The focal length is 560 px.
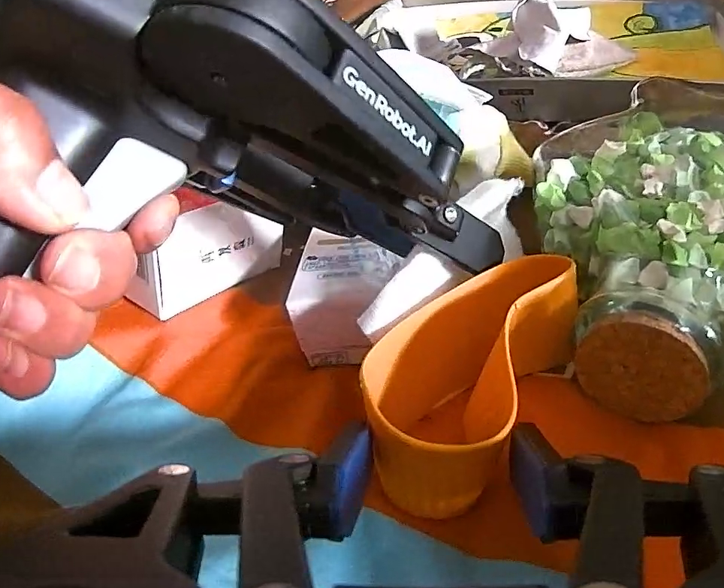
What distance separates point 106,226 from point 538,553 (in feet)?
0.456

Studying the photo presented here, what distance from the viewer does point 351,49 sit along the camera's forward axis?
0.367ft

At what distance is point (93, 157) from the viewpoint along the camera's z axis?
12.4 centimetres

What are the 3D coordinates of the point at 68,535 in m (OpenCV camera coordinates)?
(-0.043, 0.034, 0.067)

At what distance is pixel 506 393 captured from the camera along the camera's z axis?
13.3 cm

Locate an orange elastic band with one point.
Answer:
[426, 477]

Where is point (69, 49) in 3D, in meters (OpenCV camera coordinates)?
(-0.067, -0.054, 0.104)

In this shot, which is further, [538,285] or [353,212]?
[353,212]

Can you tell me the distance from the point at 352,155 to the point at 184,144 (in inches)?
1.70

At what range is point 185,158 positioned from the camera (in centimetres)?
13.7

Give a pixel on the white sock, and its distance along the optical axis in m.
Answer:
(411, 282), 0.176 m

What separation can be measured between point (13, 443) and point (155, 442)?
0.067 metres

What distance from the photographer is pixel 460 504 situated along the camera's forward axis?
0.143 m

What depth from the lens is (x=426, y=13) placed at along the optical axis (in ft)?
1.787

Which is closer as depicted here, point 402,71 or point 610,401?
point 610,401

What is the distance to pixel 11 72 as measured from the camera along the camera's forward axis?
111 millimetres

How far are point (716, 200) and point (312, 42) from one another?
0.514 ft

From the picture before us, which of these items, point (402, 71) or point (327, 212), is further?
point (402, 71)

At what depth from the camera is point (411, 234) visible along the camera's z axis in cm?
16.9
